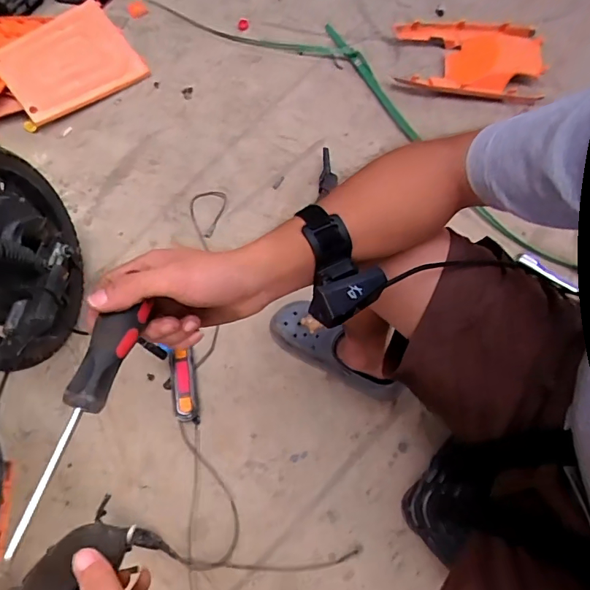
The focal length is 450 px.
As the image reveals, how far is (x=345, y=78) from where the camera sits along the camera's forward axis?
1271mm

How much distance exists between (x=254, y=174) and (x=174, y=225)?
0.790 feet

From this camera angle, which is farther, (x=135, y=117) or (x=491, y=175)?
(x=135, y=117)

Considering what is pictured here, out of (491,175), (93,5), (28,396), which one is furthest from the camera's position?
(93,5)

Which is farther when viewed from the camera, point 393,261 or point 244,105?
point 244,105

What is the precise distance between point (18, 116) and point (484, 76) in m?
1.26

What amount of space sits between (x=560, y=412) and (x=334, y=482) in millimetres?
439

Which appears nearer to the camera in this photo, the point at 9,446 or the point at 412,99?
the point at 9,446

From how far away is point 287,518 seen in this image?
29.86 inches

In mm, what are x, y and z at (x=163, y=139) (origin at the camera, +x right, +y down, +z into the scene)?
(-354, -421, 1211)

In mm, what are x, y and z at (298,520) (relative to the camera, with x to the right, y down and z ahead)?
(6, 381, 758)

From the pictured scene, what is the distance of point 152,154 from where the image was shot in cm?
118.8

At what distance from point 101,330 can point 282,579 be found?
2.023 ft

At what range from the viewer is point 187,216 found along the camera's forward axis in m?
1.10

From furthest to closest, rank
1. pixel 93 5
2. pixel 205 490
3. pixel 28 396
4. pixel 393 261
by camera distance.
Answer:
pixel 93 5 > pixel 28 396 > pixel 205 490 > pixel 393 261

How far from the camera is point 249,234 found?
3.488ft

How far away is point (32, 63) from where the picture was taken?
1235 millimetres

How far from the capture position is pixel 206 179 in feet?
3.70

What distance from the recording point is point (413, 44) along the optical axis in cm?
128.7

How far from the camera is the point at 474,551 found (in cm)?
46.6

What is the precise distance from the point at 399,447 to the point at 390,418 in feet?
0.18

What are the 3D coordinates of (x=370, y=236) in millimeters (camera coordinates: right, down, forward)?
(66, -52, 394)

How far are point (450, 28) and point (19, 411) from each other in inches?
56.18
